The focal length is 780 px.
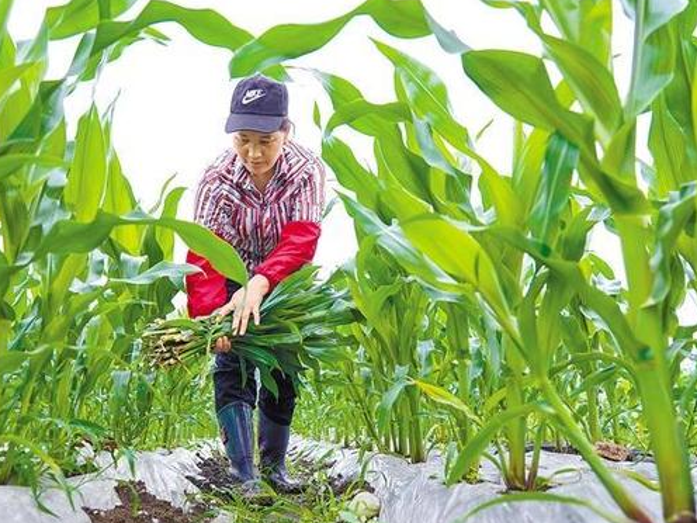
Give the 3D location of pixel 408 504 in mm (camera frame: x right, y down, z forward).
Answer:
(130, 531, 1734)

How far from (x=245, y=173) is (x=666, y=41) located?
5.80 feet

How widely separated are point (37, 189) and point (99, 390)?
1297 millimetres

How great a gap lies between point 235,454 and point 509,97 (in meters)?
1.78

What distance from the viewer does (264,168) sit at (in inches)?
98.6

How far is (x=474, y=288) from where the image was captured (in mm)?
1184

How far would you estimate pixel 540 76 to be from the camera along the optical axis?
102cm

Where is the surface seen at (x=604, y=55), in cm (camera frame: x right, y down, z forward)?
(35, -29, 110)

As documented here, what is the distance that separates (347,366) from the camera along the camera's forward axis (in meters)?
2.56

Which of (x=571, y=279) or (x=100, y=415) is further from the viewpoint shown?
(x=100, y=415)

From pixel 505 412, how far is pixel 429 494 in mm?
625

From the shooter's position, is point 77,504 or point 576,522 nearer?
point 576,522

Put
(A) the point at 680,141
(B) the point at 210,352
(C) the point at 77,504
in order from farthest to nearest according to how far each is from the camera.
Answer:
1. (B) the point at 210,352
2. (C) the point at 77,504
3. (A) the point at 680,141

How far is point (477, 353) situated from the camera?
1.71 m

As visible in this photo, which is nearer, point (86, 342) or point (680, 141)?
point (680, 141)

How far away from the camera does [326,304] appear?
91.7 inches

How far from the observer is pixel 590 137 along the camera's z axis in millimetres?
1018

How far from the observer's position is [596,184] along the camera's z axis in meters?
1.01

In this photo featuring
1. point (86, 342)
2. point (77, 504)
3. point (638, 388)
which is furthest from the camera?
point (86, 342)

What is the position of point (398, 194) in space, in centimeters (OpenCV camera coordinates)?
(8, -11, 132)

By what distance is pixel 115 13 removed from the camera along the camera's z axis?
135cm

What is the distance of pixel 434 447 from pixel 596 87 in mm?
1674

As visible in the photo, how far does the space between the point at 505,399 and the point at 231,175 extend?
3.94 ft
